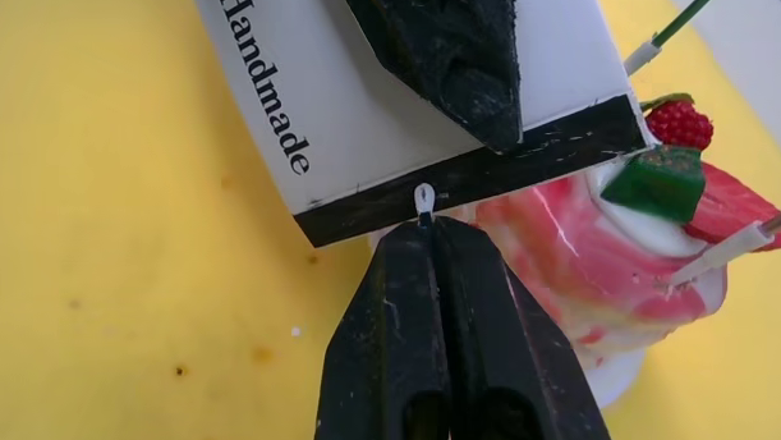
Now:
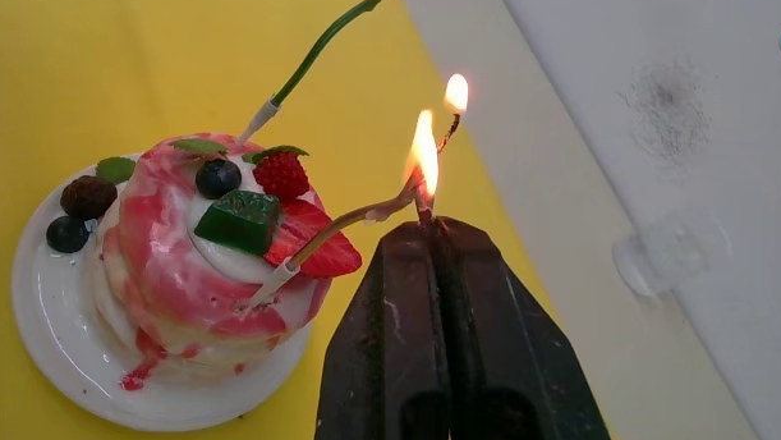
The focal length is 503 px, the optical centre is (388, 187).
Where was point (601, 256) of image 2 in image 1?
out of view
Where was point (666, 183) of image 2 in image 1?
out of view
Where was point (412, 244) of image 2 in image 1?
on the gripper
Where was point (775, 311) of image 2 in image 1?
out of view
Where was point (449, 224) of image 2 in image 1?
on the gripper
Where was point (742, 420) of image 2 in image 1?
out of view
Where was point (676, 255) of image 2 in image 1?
out of view
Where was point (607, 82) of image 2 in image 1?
out of view
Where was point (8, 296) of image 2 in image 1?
hidden
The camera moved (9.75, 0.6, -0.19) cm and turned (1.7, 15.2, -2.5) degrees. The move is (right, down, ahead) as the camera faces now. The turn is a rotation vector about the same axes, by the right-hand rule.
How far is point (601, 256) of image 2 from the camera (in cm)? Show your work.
Same point in image 1: out of view, so can't triangulate
Depth by eye ≈ 49.9 cm
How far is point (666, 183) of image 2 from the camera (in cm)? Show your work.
Same point in image 1: out of view, so can't triangulate
Depth by eye ≈ 62.6 cm
